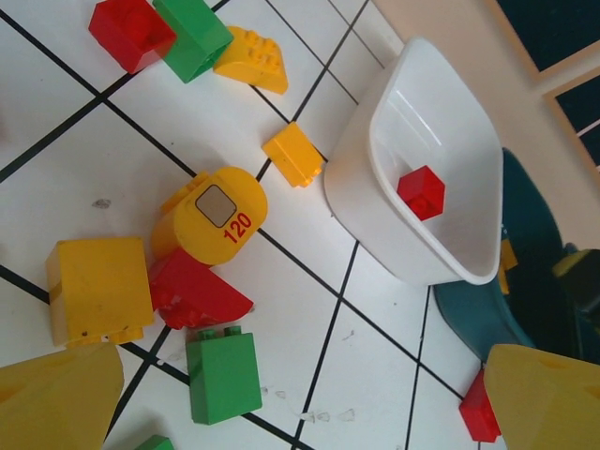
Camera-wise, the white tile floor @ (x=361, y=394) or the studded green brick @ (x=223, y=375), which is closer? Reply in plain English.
It looks like the studded green brick is nearer.
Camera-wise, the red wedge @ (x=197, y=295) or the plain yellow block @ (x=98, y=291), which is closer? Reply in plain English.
It looks like the plain yellow block is nearer.
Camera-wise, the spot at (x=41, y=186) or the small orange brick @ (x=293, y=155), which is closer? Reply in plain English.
It looks like the spot at (x=41, y=186) is nearer.
